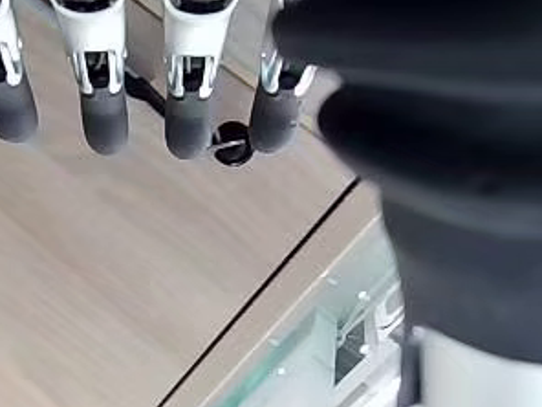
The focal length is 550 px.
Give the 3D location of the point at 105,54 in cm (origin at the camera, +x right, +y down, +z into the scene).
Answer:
(-5.5, -5.0, 18.3)

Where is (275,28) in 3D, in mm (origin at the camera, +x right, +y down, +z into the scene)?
(0, -21, 70)

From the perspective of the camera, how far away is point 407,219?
0.103m

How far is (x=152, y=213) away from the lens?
32.8cm

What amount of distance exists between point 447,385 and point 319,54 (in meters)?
0.097

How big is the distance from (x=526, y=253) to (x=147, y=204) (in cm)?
27.6

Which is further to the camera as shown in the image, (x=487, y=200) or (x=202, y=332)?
(x=202, y=332)

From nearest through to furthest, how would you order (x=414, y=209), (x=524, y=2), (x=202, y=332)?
(x=524, y=2) → (x=414, y=209) → (x=202, y=332)

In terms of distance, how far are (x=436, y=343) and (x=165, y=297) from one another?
0.777 feet

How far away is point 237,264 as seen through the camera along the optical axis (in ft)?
1.072

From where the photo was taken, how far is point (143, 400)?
1.208 ft

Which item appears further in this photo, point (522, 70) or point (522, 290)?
point (522, 290)

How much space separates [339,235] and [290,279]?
1.55 inches

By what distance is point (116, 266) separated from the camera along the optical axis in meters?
0.343

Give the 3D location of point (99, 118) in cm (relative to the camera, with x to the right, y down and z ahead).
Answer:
(-6.8, -3.4, 21.5)

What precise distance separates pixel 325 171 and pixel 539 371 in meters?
0.189

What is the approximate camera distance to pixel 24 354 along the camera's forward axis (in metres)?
0.377

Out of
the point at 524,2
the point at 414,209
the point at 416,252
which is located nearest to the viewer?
the point at 524,2

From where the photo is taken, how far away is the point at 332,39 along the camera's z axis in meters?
0.063

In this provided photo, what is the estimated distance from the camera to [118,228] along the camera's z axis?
335mm

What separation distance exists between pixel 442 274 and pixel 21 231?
1.023ft

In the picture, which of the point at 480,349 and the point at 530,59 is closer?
the point at 530,59

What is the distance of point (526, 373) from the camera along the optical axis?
12.0cm
